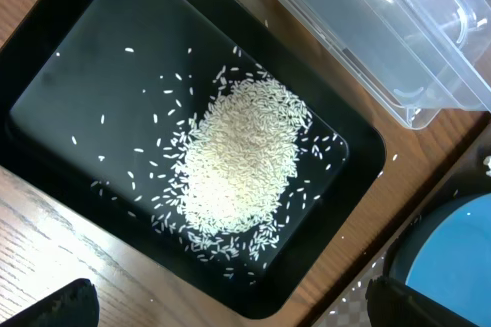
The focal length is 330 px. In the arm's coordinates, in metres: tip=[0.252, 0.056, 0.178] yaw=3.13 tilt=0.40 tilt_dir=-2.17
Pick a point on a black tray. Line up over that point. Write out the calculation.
Black tray: at (64, 77)
Going straight down, the gripper lands at: (178, 193)
Gap right in the image ≈ -0.086 m
Gap up in the image ≈ 0.091 m
Image right, in the arm's axes = (cos(yaw), sin(yaw)) = (cos(3.13), sin(3.13)) = (-1.000, 0.012)
Image up, in the arm's axes = (-sin(yaw), cos(yaw)) = (-0.012, -1.000)
Move = gap right · image right + gap up · image up = -0.086 · (-1.000, 0.012) + 0.091 · (-0.012, -1.000) = (0.085, -0.092) m
Goal = tip + move = (0.252, 0.056) + (0.085, -0.092) = (0.337, -0.036) m
Distance to move = √(0.085² + (-0.092)²) = 0.125 m
Lined up before the move (within 0.02 m)? 0.125 ≥ 0.02, so no
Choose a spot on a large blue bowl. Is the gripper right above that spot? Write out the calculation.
Large blue bowl: at (475, 264)
Going straight down, the gripper lands at: (178, 193)
Gap right in the image ≈ 0.315 m
Gap up in the image ≈ -0.084 m
Image right, in the arm's axes = (cos(yaw), sin(yaw)) = (cos(3.13), sin(3.13)) = (-1.000, 0.012)
Image up, in the arm's axes = (-sin(yaw), cos(yaw)) = (-0.012, -1.000)
Move = gap right · image right + gap up · image up = 0.315 · (-1.000, 0.012) + (-0.084) · (-0.012, -1.000) = (-0.314, 0.088) m
Goal = tip + move = (0.252, 0.056) + (-0.314, 0.088) = (-0.062, 0.144) m
Distance to move = √((-0.314)² + 0.088²) = 0.326 m
Lined up (within 0.02 m)? 0.326 ≥ 0.02, so no
